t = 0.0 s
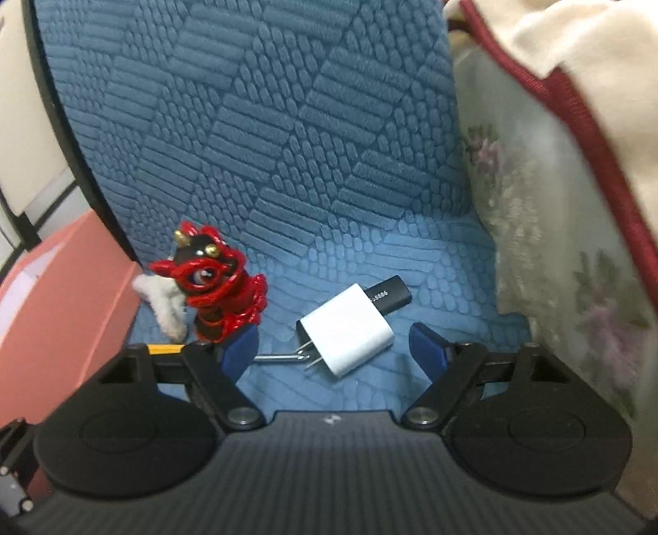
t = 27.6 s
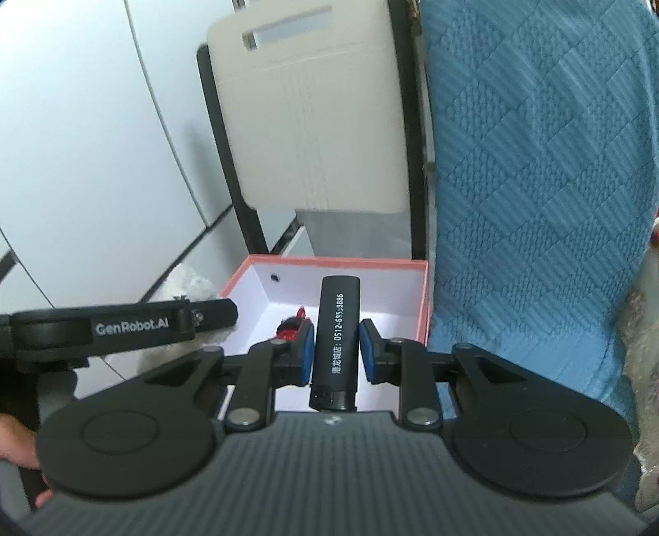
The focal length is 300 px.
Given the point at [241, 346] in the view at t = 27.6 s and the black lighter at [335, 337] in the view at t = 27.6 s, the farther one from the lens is the point at [241, 346] in the view at t = 27.6 s.
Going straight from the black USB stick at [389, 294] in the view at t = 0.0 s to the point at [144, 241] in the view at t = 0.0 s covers two hundred sixty-five millimetres.
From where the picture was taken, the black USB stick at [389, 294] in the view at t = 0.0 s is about two hundred fourteen millimetres away.
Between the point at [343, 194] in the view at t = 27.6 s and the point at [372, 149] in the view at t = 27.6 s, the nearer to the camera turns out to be the point at [372, 149] in the view at t = 27.6 s.
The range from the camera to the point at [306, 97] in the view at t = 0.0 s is two hundred ten millimetres.
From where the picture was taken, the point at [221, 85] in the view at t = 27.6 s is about four hundred twenty-nine millimetres away.
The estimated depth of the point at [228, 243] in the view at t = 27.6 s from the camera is seven hundred eighteen millimetres.
